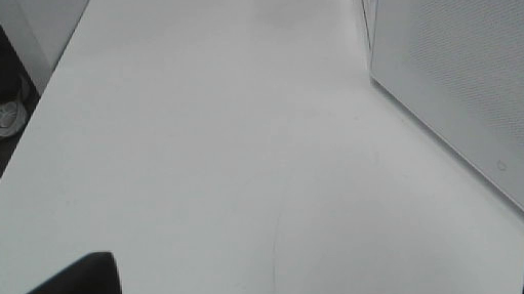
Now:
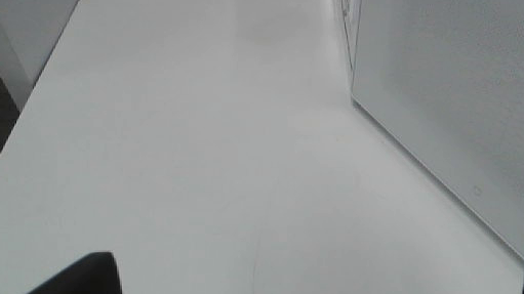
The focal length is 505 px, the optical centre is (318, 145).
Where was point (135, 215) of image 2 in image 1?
[156, 197]
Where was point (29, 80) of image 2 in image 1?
[49, 64]
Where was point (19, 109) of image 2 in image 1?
[39, 93]
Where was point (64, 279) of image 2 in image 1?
on the gripper
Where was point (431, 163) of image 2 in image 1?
[454, 142]
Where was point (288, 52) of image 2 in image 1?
[306, 34]
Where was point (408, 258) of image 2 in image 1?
[432, 238]
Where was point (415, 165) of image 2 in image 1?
[438, 145]
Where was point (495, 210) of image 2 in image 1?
[523, 189]
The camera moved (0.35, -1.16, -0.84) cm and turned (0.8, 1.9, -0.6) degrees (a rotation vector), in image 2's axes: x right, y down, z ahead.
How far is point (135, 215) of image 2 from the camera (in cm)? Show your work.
Same point in image 1: (156, 197)
Lens distortion: small
Corrected for the turn = (156, 197) rotated by (-0.8, -1.9, 0.6) degrees = (136, 203)
Parallax in y = 203 − 215 = -12 px
Pixels from centre = 203 − 145 = 58 px
Depth = (focal length × move down − pixels from centre × move ahead) / parallax = (505 × (-1.16) − 58 × (-0.84)) / (-12) = (-585.8 − (-48.72)) / (-12) = -537.08 / (-12) = 44.8 cm
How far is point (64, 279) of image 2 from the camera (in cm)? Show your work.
Same point in image 1: it moves with the camera, so can't triangulate
Depth ≈ 10.2 cm
